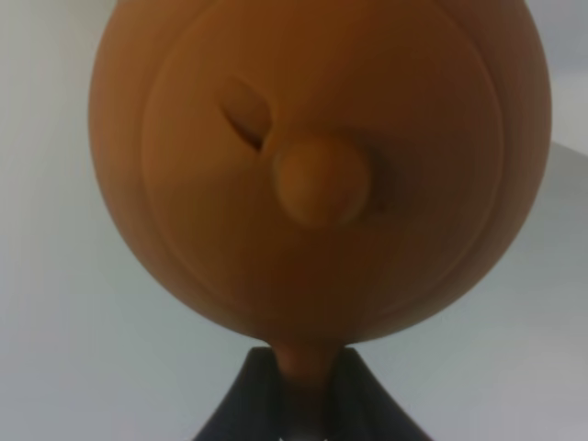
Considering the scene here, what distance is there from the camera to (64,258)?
0.240 metres

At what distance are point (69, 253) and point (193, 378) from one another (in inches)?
3.33

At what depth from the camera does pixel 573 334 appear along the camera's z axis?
0.262 meters

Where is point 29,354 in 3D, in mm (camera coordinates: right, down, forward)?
(-125, 61, 262)

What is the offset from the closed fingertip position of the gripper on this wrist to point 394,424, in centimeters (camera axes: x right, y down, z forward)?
(1.1, 0.1, -3.6)

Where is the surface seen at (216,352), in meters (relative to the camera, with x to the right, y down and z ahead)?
(-0.039, 0.060, 0.263)

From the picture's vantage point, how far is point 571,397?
0.903 feet

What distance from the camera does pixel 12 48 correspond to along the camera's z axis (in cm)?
20.2

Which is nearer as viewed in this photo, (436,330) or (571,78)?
(571,78)

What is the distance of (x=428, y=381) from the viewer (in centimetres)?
27.4

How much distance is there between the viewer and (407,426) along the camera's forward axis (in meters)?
0.088

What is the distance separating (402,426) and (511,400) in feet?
0.710

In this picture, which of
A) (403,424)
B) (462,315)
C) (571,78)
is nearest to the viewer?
(403,424)

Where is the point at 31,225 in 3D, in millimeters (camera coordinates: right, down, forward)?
(-111, 1, 233)

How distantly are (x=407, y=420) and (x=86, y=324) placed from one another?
0.661ft

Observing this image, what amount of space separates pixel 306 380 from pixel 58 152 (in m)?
0.156

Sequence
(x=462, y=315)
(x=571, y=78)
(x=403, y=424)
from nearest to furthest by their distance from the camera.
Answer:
(x=403, y=424), (x=571, y=78), (x=462, y=315)

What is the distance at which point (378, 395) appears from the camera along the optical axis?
95 mm

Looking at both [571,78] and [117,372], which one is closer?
[571,78]

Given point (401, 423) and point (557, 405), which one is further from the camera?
point (557, 405)

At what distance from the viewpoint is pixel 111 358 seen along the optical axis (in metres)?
0.266

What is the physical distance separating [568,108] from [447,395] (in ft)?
0.479

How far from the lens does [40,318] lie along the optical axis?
254mm

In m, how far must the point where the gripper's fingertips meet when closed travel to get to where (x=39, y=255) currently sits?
0.163

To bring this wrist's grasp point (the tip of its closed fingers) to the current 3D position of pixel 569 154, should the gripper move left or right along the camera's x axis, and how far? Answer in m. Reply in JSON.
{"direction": "right", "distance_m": 0.108}

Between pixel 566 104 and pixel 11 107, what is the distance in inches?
8.12

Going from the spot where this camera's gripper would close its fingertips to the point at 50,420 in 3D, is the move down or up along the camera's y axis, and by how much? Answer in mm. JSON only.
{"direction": "down", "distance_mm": 68}
